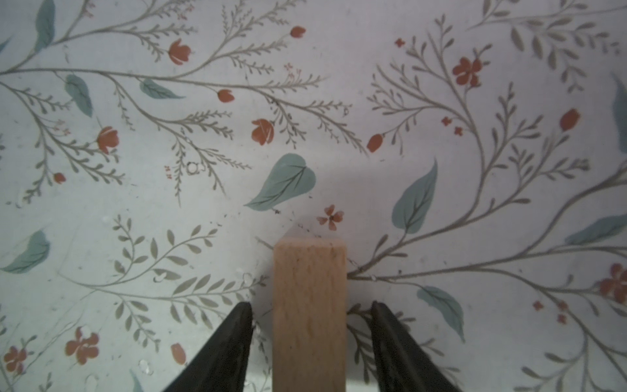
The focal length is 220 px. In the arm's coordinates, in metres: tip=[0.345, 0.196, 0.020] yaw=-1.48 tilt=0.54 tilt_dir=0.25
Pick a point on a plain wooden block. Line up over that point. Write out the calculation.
Plain wooden block: pixel (310, 260)
Where the gripper would land: (309, 316)
Gap right in the image ≈ 0.002 m
Gap up in the image ≈ 0.025 m
Image right, in the arm's axes = (cos(yaw), sin(yaw)) = (cos(-1.48), sin(-1.48)) = (0.091, -0.996)
Image up, in the arm's axes = (-sin(yaw), cos(yaw)) = (0.996, 0.091)
Move = gap right × image right + gap up × image up = 0.002 × (0.091, -0.996) + 0.025 × (0.996, 0.091) = (0.025, 0.000) m
Target = tip + move = (0.345, 0.196) + (0.025, 0.000) = (0.370, 0.196) m
Length of the move = √(0.025² + 0.000²) = 0.025 m
Lined up before the move (within 0.02 m)? 0.025 ≥ 0.02, so no
